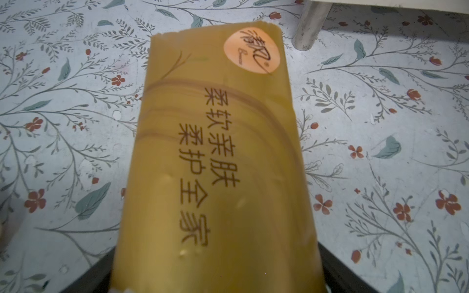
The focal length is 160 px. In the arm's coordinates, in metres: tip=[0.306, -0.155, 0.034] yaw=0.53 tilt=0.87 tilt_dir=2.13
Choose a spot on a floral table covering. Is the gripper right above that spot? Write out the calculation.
Floral table covering: pixel (380, 78)
Spot straight below the gripper: (224, 233)
Offset right in the image ≈ 0.156 m
Offset up in the image ≈ 0.129 m
Image right, in the arm's axes = (cos(yaw), sin(yaw)) = (cos(0.53), sin(0.53)) = (0.863, 0.506)
Image up, in the arm's axes = (-sin(yaw), cos(yaw)) = (-0.506, 0.863)
Move = offset right * image right + offset up * image up = 0.156 * (0.863, 0.506) + 0.129 * (-0.506, 0.863) = (0.069, 0.190) m
New position = tip + move = (0.306, -0.155) + (0.069, 0.190) = (0.375, 0.035) m
Distance to move = sqrt(0.069^2 + 0.190^2) = 0.202 m
Lined up (within 0.02 m)? 0.202 >= 0.02, so no
